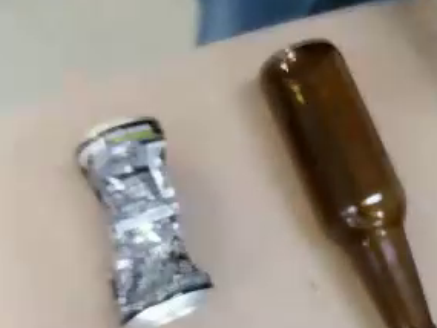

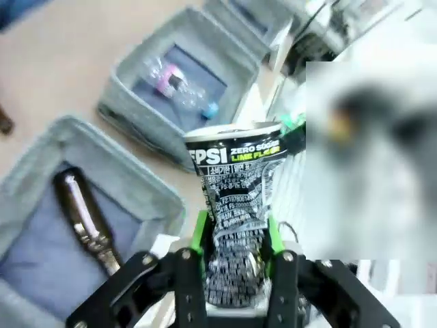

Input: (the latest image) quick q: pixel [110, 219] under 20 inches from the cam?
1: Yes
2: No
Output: 1: Yes
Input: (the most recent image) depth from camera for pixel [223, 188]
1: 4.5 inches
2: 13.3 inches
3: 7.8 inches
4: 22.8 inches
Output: 1: 4.5 inches
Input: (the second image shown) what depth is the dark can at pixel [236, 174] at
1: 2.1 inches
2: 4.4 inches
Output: 2: 4.4 inches
